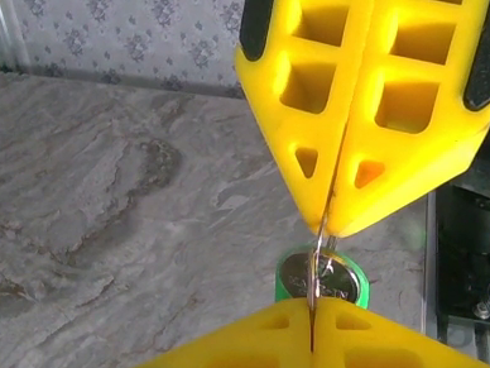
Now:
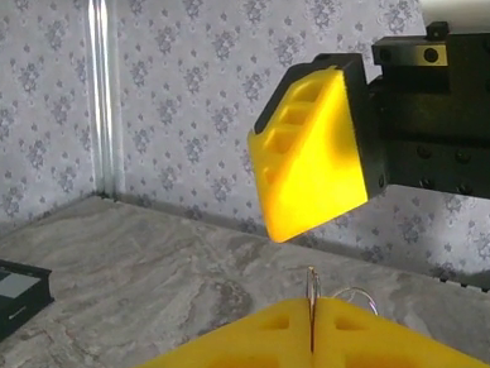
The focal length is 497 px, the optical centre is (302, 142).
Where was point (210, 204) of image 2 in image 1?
[127, 65]
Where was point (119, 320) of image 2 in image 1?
[39, 192]
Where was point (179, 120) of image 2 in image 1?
out of view
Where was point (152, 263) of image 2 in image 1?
[68, 132]
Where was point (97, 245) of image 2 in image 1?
[4, 121]
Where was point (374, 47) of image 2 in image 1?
moved
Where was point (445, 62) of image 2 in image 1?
out of view
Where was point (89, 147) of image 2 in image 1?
out of view
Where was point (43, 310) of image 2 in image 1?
out of view
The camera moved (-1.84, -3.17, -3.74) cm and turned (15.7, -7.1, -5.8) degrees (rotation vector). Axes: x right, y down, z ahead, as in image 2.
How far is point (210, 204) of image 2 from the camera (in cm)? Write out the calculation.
Same point in image 1: (127, 65)
Lens distortion: small
With the camera's turn undone = (127, 65) rotated by (-15.7, 7.1, 5.8) degrees = (197, 189)
Parallax in y = 189 - 204 = -15 px
Pixels from centre = 189 - 142 = 47 px
Depth = (focal length * move down - pixels from centre * move ahead) / parallax = (497 * (-3.17) - 47 * (-3.74)) / (-15) = (-1575.49 - (-175.78)) / (-15) = -1399.71 / (-15) = 93.3 cm
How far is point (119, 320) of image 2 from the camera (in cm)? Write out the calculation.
Same point in image 1: (39, 192)
Lens distortion: small
With the camera's turn undone = (39, 192) rotated by (-15.7, 7.1, 5.8) degrees = (90, 305)
Parallax in x = 90 - 119 = -29 px
Pixels from centre = 90 - 302 = -212 px
Depth = (focal length * move right - pixels from centre * move ahead) / parallax = (497 * (-1.84) - (-212) * (-3.74)) / (-29) = (-914.48 - 792.88) / (-29) = -1707.36 / (-29) = 58.9 cm
